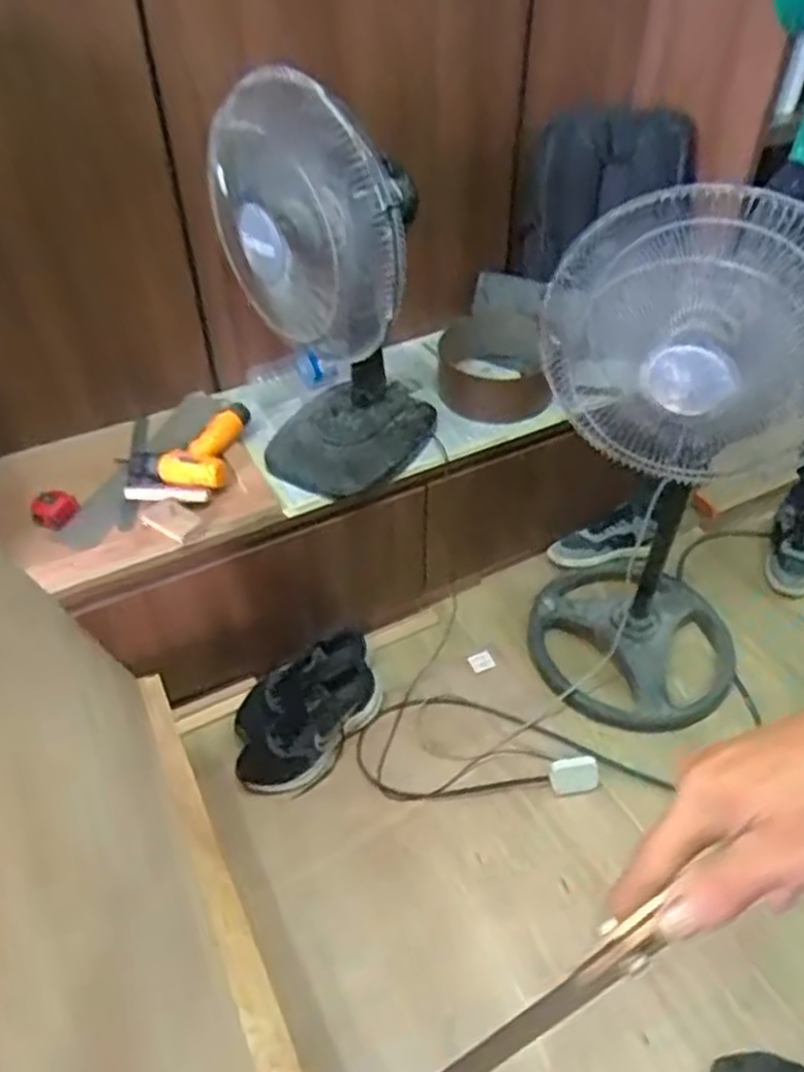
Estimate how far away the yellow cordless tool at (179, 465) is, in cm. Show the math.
Opposite edges: (125, 482), (250, 419)
Real span across the line of sight ≈ 25.3 cm
Apparent span = √((250 - 125)² + (482 - 419)²) = 140 px
Focal length ≈ 770 px
Depth = focal length × real span / apparent span = 770 × 25.3 / 140 = 139.2 cm
